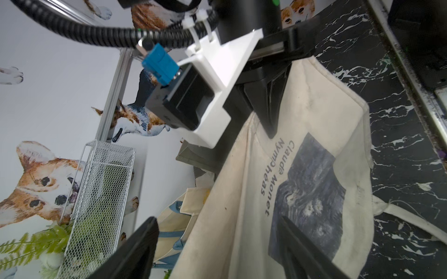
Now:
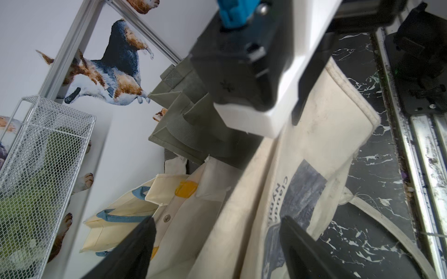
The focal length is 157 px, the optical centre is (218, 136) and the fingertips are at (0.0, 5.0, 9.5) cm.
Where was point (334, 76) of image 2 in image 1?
[319, 69]
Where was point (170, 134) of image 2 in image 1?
[192, 153]
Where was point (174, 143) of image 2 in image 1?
[197, 159]
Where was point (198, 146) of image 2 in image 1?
[216, 159]
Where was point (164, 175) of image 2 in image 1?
[194, 188]
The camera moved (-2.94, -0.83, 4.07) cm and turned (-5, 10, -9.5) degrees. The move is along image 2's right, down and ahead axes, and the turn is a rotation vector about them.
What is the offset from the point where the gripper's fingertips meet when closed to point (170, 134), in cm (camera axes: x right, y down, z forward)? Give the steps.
In image 1: (192, 153)
Lens distortion: small
Corrected for the turn = (192, 153) rotated by (5, -10, 9.5) degrees = (162, 133)
Disparity in x = 162 − 170 = -8 px, too small to triangulate
Depth by eye ≈ 29.4 cm
Right of the camera ≈ -9.2 cm
Down from the camera ≈ -0.2 cm
From the fingertips = (right, down, depth) − fingertips = (-9.2, -0.2, 29.4) − (0.0, 5.0, 9.5) = (-9.2, -5.2, 19.9) cm
Would the fingertips close on that exact spot? no
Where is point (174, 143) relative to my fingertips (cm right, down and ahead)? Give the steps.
In image 1: (197, 159)
Lens distortion: small
Corrected for the turn = (197, 159) rotated by (5, -10, 9.5) degrees = (166, 140)
Disparity in x = 166 − 174 = -8 px, too small to triangulate
Depth by eye ≈ 30.7 cm
Right of the camera = (x − centre x) × depth ÷ focal length = (174 − 218) × 30.7 ÷ 157 = -8.6 cm
Down from the camera = (y − centre y) × depth ÷ focal length = (143 − 136) × 30.7 ÷ 157 = 1.4 cm
From the fingertips = (right, down, depth) − fingertips = (-8.6, 1.4, 30.7) − (0.0, 5.0, 9.5) = (-8.6, -3.6, 21.2) cm
Would the fingertips close on that exact spot? no
